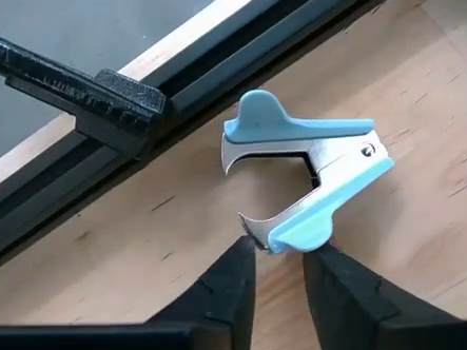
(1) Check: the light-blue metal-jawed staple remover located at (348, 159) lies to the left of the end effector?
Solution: no
